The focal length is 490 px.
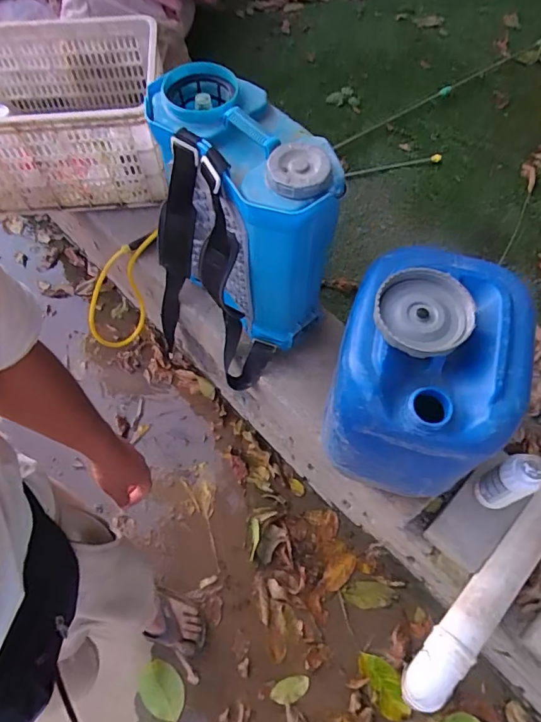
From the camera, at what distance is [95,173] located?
126.8 cm

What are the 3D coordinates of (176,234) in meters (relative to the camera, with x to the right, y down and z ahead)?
(-0.189, -0.256, 0.998)

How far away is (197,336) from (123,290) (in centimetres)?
58.9

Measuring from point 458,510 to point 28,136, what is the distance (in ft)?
4.12

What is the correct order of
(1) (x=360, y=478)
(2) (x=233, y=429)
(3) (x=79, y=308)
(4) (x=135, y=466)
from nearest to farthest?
(4) (x=135, y=466)
(1) (x=360, y=478)
(2) (x=233, y=429)
(3) (x=79, y=308)

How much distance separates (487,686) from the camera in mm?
1211

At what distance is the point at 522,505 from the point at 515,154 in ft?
3.73

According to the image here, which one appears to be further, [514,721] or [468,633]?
[514,721]

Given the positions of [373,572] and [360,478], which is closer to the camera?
[360,478]

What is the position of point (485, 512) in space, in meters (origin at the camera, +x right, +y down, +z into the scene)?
(0.427, 0.301, 0.979)

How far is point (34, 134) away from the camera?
1.14 m

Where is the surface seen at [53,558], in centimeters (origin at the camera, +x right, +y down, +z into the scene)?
(-24.2, 22.0, 55.0)

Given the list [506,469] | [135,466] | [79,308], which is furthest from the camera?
[79,308]

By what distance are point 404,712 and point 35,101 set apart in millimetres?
1898

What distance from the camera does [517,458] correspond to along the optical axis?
2.736 ft

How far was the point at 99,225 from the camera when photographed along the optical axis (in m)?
1.34

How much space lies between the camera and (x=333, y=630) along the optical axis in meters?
1.26

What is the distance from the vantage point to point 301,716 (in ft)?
3.87

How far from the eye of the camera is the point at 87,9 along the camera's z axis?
4.294ft

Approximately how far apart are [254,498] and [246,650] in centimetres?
38.0

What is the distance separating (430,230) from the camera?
140.6cm

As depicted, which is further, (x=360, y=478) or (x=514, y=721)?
(x=514, y=721)

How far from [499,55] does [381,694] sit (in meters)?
2.06
